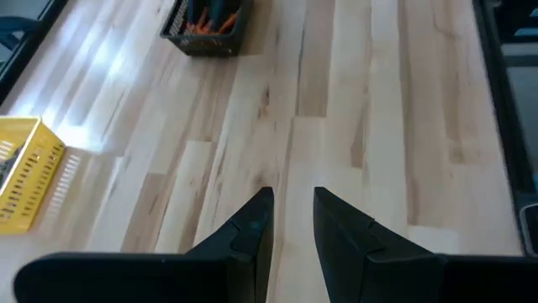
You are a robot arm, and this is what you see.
To center on the black bin near x=208, y=45, the arm must translate left.
The picture puts the black bin near x=208, y=45 at a depth of 38.6 centimetres.
The distance from the camera to the yellow bin near x=18, y=194 is 32.7 centimetres.
Relative to my fingers, the yellow bin near x=18, y=194 is on my left.
In the wrist camera frame, the gripper points at the black bin near x=208, y=45 by going up.
